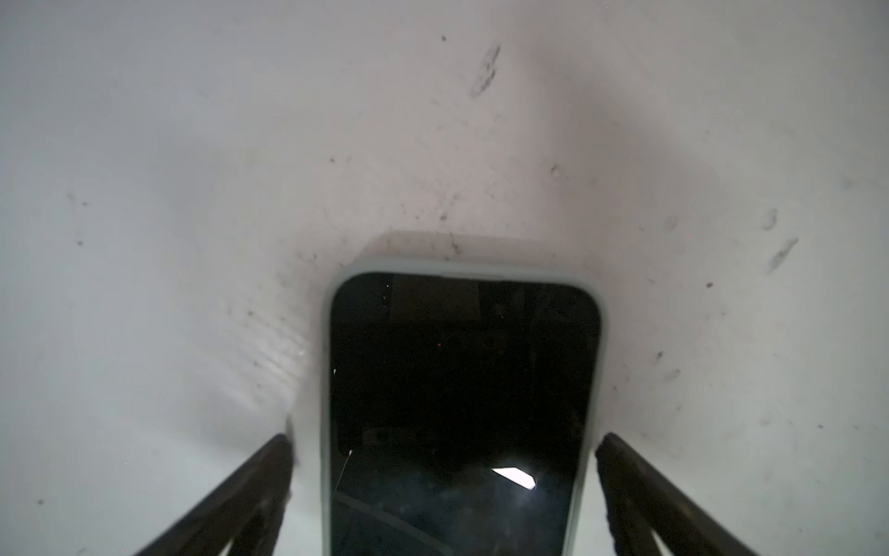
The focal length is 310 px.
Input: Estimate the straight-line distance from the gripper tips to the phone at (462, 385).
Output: 23 mm.
